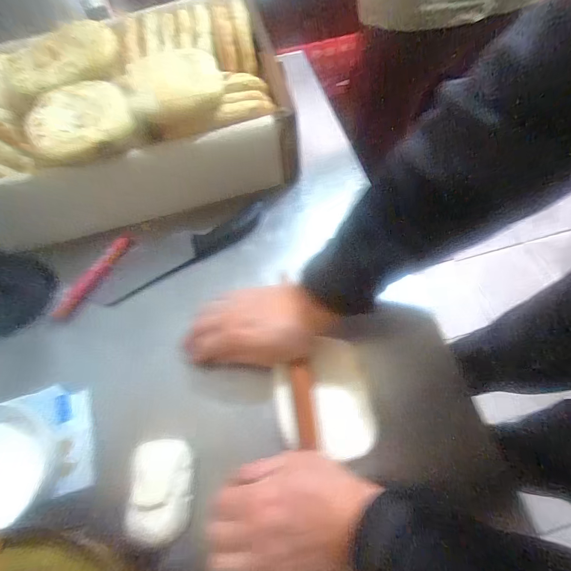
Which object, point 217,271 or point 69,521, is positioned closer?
point 69,521

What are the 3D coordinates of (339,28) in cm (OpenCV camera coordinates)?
(21.0, -98.9, 122.9)

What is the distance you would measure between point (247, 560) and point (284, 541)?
0.130 feet

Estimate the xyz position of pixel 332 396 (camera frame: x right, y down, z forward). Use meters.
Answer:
(0.053, 0.125, 0.358)

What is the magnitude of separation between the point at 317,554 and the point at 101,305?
373mm

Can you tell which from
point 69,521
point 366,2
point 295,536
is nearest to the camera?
point 295,536

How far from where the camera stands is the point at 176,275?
17.24 inches

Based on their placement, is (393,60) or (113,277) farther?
(393,60)

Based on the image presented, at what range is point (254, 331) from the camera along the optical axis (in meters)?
0.321

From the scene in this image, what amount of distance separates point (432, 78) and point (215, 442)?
3.000 feet

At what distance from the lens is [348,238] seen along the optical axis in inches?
12.25

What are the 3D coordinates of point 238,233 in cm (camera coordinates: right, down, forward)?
(-6.7, -7.3, 45.4)

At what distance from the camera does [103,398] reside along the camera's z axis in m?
0.374

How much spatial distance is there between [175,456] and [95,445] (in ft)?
0.321

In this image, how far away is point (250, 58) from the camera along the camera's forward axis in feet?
1.598

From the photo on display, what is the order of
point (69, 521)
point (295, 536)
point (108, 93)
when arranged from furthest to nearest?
point (108, 93)
point (69, 521)
point (295, 536)

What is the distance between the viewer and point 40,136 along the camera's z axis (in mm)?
351

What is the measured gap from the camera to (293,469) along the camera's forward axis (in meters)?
0.281

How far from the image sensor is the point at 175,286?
43.5 cm

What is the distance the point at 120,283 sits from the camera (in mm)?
434

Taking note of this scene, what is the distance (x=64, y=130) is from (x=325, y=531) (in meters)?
0.476

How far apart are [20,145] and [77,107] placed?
0.422 feet
